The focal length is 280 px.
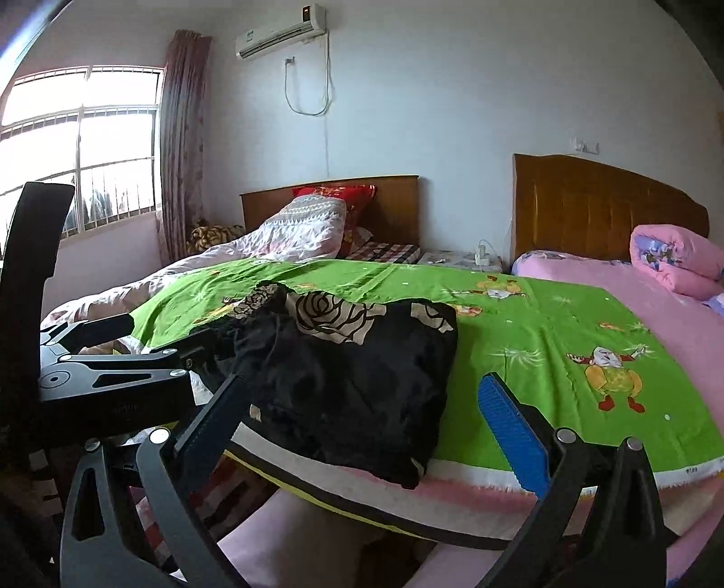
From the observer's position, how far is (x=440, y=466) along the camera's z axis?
0.18 m

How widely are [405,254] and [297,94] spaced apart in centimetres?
149.2

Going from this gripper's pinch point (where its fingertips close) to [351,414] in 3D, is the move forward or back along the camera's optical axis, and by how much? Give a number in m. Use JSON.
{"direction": "forward", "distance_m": 0.077}

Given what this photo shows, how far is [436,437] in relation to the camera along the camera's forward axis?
0.651 ft

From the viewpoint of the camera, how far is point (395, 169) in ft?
5.43

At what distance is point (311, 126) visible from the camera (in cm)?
172.4

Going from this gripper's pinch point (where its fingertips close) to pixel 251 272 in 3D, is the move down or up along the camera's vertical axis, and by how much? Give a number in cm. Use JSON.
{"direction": "up", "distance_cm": 10.2}

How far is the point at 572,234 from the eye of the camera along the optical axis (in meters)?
1.23

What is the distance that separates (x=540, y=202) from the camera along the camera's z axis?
128.3cm

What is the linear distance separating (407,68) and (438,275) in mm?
1623

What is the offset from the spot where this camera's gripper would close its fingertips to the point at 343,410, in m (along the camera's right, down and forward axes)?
(-0.017, 0.051, 0.080)

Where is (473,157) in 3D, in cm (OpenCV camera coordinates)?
(66.4, -86.6, 144.8)

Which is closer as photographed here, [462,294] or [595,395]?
[595,395]

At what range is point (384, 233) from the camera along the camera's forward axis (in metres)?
1.80

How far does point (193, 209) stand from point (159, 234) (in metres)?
0.42

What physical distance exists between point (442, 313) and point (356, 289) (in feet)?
0.74

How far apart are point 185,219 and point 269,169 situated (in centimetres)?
83.9

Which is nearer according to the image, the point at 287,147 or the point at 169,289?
the point at 169,289

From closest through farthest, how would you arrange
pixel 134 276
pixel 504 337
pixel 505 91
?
pixel 504 337, pixel 505 91, pixel 134 276

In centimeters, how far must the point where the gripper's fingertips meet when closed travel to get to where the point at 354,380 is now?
12.6

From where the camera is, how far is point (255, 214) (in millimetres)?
2115

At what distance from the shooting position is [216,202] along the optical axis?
7.368 feet

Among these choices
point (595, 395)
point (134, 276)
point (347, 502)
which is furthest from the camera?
point (134, 276)

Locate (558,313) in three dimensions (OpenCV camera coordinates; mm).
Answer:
(344, 23, 412)

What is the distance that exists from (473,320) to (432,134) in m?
1.53

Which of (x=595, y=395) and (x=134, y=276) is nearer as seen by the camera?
(x=595, y=395)

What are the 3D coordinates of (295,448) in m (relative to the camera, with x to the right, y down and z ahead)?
(-0.053, 0.114, 0.190)
